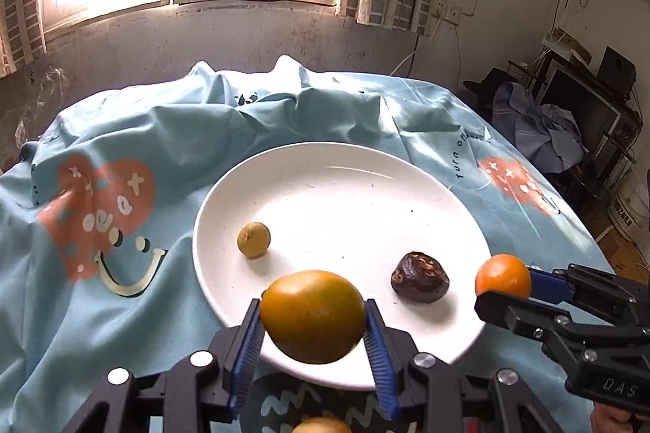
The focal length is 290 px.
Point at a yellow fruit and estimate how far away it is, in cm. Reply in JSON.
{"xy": [313, 314], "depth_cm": 9.9}
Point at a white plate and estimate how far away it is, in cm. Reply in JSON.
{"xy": [341, 208], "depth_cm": 28.4}
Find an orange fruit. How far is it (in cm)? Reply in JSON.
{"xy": [505, 274], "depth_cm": 12.6}
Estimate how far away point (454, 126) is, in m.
0.40
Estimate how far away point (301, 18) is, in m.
0.78
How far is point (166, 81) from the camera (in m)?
0.80
